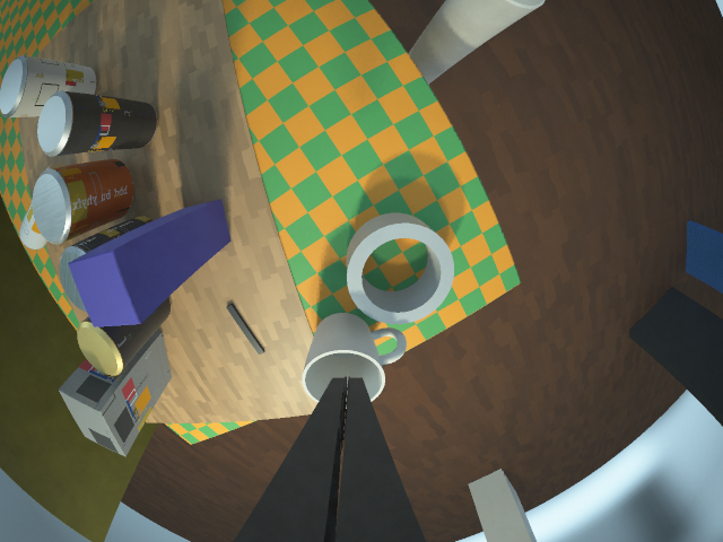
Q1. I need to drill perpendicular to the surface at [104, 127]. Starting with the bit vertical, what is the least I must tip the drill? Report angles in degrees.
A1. approx. 90°

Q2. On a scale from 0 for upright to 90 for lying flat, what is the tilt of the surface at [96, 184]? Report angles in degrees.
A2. approx. 0°

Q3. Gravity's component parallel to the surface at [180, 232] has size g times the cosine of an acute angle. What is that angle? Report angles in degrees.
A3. approx. 0°

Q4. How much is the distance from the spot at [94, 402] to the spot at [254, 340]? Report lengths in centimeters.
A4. approx. 21.2 cm

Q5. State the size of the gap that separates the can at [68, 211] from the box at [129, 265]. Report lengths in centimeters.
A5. approx. 7.2 cm

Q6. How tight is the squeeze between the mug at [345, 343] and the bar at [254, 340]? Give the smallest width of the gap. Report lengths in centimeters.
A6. approx. 6.8 cm

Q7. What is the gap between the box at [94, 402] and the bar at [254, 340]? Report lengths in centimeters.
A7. approx. 11.9 cm

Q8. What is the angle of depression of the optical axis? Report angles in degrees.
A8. approx. 68°

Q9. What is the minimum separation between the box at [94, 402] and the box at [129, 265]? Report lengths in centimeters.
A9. approx. 14.0 cm

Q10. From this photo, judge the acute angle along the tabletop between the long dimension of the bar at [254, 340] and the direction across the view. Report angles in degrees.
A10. approx. 67°

